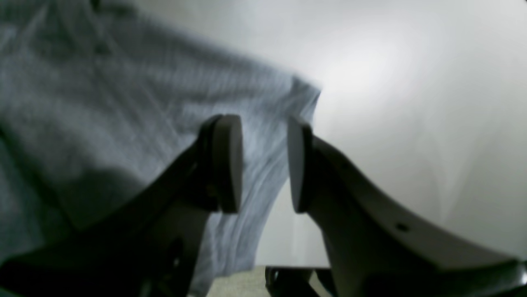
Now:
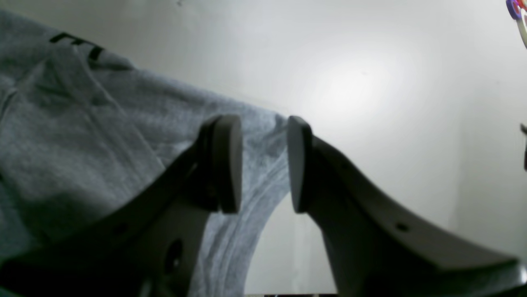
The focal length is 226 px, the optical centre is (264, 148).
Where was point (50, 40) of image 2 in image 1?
out of view
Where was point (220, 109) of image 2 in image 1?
[233, 66]
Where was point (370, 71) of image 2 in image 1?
[394, 36]
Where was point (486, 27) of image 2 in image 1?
out of view
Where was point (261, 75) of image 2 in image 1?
[277, 35]
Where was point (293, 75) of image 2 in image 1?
[312, 37]
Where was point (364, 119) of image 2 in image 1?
[385, 89]
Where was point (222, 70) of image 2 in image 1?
[236, 27]
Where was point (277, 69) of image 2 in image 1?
[295, 30]
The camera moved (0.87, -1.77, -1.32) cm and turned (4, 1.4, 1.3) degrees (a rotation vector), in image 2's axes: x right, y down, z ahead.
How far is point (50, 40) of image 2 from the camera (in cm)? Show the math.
Match in image 1: out of view, so can't triangulate
Depth ≈ 17.5 cm
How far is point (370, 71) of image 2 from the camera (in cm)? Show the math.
Match in image 1: (394, 36)
Lens distortion: small
With the camera's turn undone = (394, 36) rotated by (-4, -1.4, -1.3) degrees = (381, 54)
Disparity in y = 54 − 71 = -17 px
Pixels from centre = 54 − 148 = -94 px
Depth = (focal length × move down − pixels from centre × move ahead) ÷ disparity = (226 × (-1.77) − (-94) × (-1.32)) ÷ (-17) = (-400.02 − 124.08) ÷ (-17) = -524.1 ÷ (-17) = 30.8 cm
